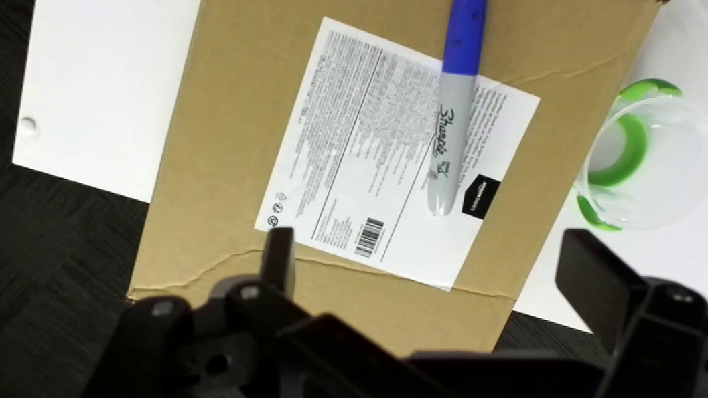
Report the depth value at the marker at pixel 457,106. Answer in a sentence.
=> The estimated depth of the marker at pixel 457,106 from the camera is 11.1in.
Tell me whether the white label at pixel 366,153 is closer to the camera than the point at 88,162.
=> yes
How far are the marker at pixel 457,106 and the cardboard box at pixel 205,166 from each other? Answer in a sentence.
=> Measured in 3D, the distance from the marker at pixel 457,106 to the cardboard box at pixel 205,166 is 6.1in.
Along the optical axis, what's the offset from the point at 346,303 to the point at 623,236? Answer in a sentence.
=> From the camera, the point at 623,236 is more distant than the point at 346,303 by 3.3in.
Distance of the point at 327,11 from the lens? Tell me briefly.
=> The point at 327,11 appears at a camera distance of 11.0in.
